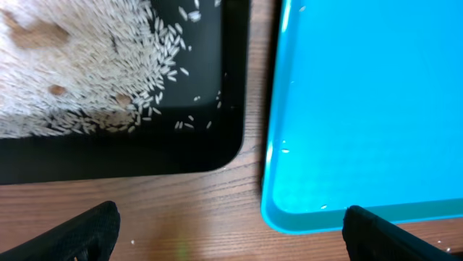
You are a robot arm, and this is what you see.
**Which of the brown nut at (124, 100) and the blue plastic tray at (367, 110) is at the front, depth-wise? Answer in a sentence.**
The brown nut is closer.

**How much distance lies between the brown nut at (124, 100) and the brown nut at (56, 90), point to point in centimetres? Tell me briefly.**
Estimated: 4.1cm.

